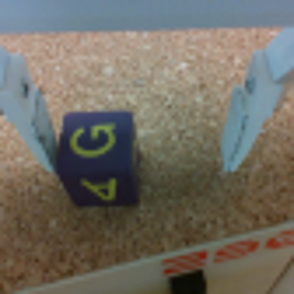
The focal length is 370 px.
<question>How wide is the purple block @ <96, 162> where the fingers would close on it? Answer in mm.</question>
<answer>35 millimeters</answer>
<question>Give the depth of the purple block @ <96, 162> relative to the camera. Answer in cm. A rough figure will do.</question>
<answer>16 centimeters</answer>
